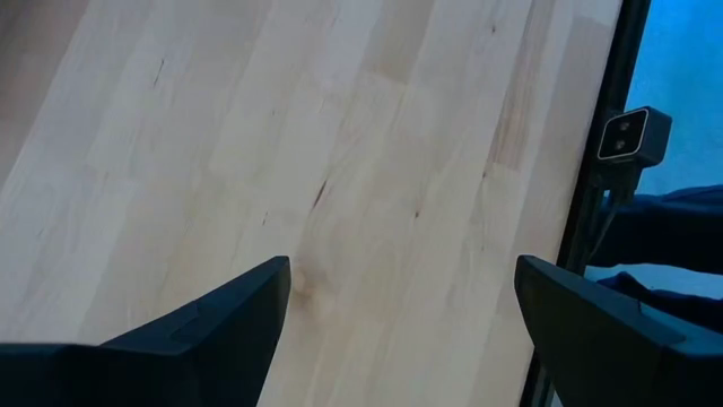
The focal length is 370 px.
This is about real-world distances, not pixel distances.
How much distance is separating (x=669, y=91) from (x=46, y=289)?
1.809m

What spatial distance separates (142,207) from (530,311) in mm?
306

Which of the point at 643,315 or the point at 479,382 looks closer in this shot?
the point at 643,315

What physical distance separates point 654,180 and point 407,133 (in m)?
1.402

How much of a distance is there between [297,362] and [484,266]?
0.610 feet

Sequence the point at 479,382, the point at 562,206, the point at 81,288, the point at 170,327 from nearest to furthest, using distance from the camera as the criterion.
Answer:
the point at 170,327
the point at 81,288
the point at 479,382
the point at 562,206

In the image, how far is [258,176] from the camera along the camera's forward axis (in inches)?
12.40

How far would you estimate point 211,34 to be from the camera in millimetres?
319

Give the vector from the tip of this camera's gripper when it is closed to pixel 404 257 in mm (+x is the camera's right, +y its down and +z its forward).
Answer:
(26, 25, 218)

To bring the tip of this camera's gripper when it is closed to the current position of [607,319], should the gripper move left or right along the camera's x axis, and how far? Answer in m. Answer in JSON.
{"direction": "right", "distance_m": 0.036}

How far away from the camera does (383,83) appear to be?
0.337 metres

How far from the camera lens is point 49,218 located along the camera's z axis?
0.290m

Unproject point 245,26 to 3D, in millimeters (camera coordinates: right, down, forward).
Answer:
(-106, -161, 323)

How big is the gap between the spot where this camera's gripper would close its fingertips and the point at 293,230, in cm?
21.8

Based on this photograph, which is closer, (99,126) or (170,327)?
(170,327)

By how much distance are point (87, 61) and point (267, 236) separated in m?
0.210

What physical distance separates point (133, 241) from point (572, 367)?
32.0 cm

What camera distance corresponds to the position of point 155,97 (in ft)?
1.012

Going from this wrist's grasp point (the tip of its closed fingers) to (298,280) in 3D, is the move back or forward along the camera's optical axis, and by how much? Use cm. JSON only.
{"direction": "forward", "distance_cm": 20.3}

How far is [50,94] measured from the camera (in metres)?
0.297

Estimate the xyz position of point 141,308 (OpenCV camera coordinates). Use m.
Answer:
(-0.181, 0.082, 0.295)

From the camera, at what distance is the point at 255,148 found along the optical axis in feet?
1.039

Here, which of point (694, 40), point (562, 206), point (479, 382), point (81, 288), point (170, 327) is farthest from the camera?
point (694, 40)

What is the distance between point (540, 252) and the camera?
34.6cm

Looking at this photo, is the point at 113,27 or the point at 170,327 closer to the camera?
the point at 170,327

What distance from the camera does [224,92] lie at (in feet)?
1.039

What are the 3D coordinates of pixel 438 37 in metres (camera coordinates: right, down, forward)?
(0.071, -0.162, 0.348)
